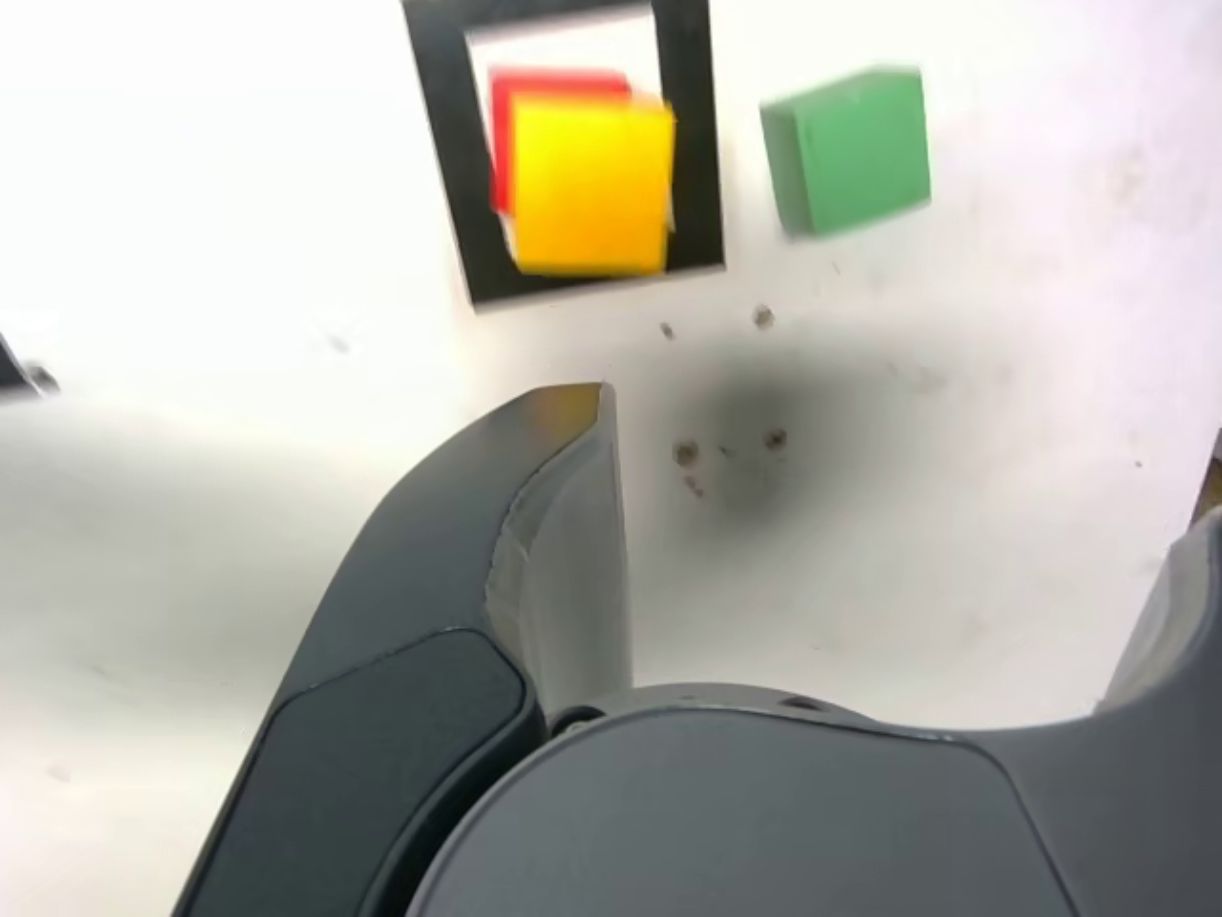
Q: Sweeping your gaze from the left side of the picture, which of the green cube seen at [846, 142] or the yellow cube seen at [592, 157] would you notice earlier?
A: the yellow cube
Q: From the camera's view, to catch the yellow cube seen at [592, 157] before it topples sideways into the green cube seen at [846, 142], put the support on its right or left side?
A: right
